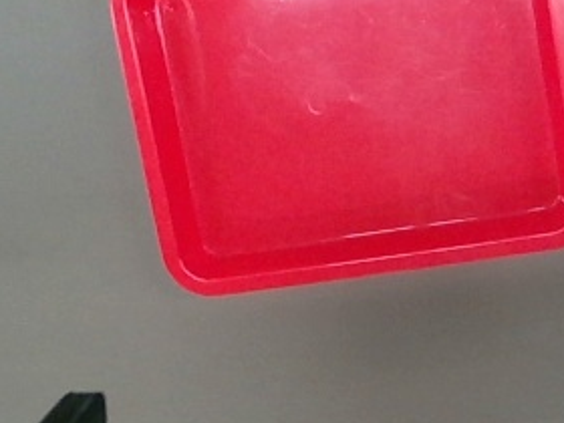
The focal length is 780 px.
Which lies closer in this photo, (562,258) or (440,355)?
(562,258)

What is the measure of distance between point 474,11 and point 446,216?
0.517ft

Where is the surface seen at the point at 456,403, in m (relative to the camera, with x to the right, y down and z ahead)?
(0.140, 0.152, 0.629)

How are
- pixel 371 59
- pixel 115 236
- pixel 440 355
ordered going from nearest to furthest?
pixel 371 59, pixel 440 355, pixel 115 236

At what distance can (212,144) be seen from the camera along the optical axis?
62.5 cm

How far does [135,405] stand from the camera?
69.5cm

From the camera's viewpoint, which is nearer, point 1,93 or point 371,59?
point 371,59

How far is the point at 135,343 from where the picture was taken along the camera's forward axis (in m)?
0.682

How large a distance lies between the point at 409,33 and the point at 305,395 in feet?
0.998

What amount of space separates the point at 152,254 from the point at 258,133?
135mm

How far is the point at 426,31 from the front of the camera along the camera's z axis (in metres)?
0.564

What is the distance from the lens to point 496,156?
574mm

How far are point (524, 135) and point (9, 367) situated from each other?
0.472 metres

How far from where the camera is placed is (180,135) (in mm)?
627

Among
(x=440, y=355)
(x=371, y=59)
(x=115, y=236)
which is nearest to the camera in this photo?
(x=371, y=59)

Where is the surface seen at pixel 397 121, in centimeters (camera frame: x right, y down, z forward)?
(8.8, -6.8, 58.6)

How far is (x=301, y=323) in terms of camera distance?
0.644 metres

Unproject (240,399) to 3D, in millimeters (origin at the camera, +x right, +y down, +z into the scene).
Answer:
(-31, 152, 672)

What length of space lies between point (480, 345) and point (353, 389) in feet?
0.358

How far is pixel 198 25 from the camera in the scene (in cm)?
60.4

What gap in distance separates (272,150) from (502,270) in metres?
0.201

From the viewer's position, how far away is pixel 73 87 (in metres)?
0.642

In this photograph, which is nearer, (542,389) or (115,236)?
(542,389)
